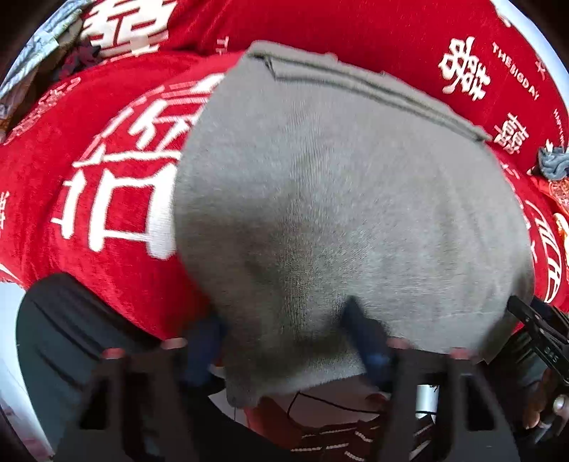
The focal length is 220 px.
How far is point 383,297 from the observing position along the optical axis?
101 millimetres

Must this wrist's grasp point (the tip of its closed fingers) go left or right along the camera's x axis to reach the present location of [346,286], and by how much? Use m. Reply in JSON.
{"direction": "right", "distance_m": 0.029}

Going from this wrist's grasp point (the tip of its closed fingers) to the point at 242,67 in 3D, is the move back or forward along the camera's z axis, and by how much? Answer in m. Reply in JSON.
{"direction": "forward", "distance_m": 0.041}

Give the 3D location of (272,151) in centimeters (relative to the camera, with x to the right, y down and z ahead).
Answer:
(-0.8, -5.3, 12.1)

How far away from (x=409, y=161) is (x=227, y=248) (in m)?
0.14

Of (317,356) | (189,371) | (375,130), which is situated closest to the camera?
(189,371)

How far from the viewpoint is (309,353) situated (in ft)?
0.31

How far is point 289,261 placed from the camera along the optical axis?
10.2cm

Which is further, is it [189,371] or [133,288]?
[133,288]

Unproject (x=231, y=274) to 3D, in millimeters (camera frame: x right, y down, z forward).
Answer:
(-26, 15, 99)

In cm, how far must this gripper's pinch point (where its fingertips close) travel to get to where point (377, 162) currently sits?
10.8

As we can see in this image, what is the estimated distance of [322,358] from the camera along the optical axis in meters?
0.09

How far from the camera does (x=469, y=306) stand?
101 mm

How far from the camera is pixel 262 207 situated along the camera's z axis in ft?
0.35

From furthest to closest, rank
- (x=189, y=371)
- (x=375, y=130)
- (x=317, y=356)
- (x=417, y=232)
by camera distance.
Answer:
(x=375, y=130)
(x=417, y=232)
(x=317, y=356)
(x=189, y=371)

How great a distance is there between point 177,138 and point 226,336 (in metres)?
0.13

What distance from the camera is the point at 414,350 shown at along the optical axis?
0.07 m

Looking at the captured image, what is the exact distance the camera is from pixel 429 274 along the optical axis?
108 mm

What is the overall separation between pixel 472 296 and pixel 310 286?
0.12 meters

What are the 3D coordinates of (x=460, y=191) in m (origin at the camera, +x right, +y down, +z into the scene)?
(0.148, -0.044, 0.141)

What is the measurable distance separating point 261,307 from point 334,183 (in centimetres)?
7.7

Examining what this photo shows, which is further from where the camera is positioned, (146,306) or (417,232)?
(417,232)

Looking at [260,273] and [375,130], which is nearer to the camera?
[260,273]

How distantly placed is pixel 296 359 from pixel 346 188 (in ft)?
0.31

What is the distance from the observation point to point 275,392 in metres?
0.09

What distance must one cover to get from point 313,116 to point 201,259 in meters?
0.12

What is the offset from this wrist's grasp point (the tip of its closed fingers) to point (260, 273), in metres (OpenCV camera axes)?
(-0.012, -0.020, -0.030)
